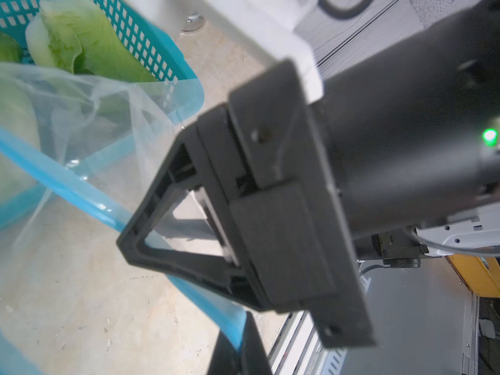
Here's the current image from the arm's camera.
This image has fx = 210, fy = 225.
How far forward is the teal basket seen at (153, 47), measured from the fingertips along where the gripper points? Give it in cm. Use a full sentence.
The gripper's remaining advance to be level with the teal basket seen at (153, 47) is 23.3 cm.
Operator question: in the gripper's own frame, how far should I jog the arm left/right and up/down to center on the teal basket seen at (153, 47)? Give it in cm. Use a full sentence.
The in-plane displacement from the gripper axis to the teal basket seen at (153, 47) amounts to 9.3 cm left and 12.5 cm up.
